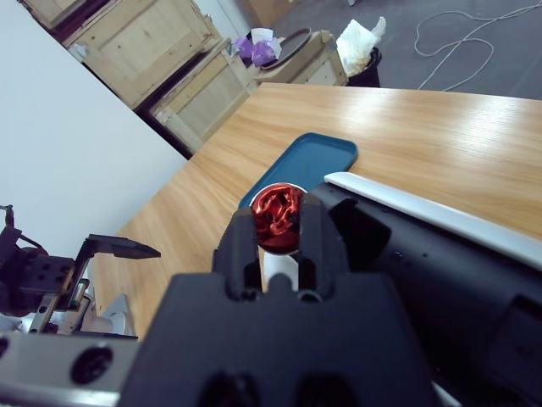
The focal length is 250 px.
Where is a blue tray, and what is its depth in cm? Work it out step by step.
Pixel: (315, 156)
Edge pixels: (244, 196), (345, 140)
Size in the image = sqrt((345 - 244)^2 + (196 - 140)^2) = 115 px
Actual size ≈ 24.0 cm
Depth = focal length * actual size / size in the image = 250 * 24.0 / 115 = 52.2 cm
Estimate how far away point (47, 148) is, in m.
0.67
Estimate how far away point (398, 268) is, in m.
0.10
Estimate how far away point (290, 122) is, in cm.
64.0
